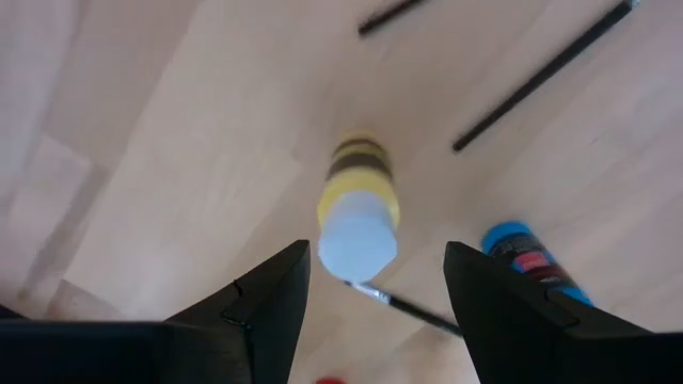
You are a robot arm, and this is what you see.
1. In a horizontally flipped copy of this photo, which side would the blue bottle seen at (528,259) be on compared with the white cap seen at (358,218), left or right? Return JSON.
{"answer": "left"}
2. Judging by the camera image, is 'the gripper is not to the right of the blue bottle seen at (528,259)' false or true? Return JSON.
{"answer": "true"}
